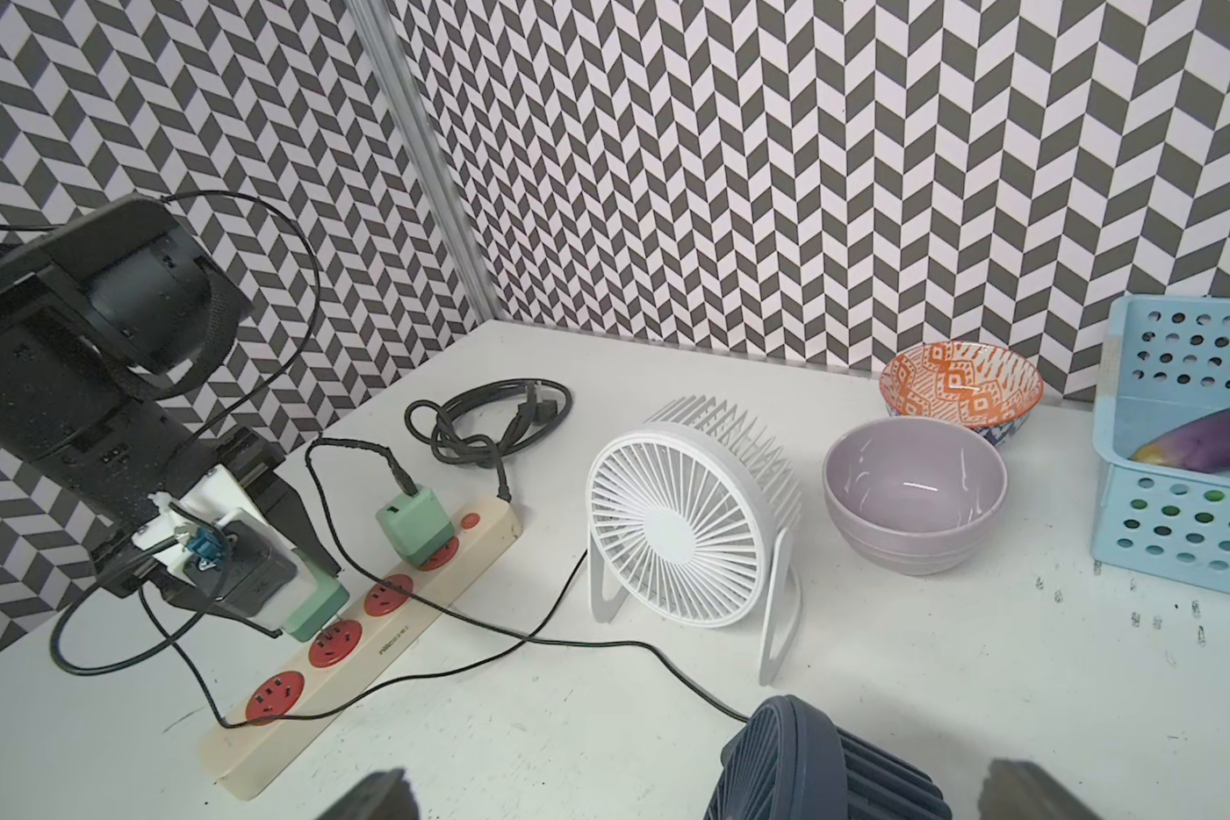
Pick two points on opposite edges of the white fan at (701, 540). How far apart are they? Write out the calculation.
Real size ≈ 12.4 cm
Edges: (590, 543), (791, 539)
Apparent size = sqrt((791 - 590)^2 + (543 - 539)^2) = 201 px
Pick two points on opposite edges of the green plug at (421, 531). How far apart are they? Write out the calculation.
Real size ≈ 4.9 cm
Edges: (396, 496), (436, 551)
Apparent size = sqrt((436 - 396)^2 + (551 - 496)^2) = 68 px
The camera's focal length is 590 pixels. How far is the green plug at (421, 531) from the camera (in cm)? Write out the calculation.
Distance = focal length * real size / apparent size = 590 * 4.9 / 68 = 42.5 cm
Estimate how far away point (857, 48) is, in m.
0.45
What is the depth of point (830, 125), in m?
0.49
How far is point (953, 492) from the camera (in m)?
0.41
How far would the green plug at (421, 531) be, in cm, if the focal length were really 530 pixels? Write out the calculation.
Distance = focal length * real size / apparent size = 530 * 4.9 / 68 = 38.2 cm
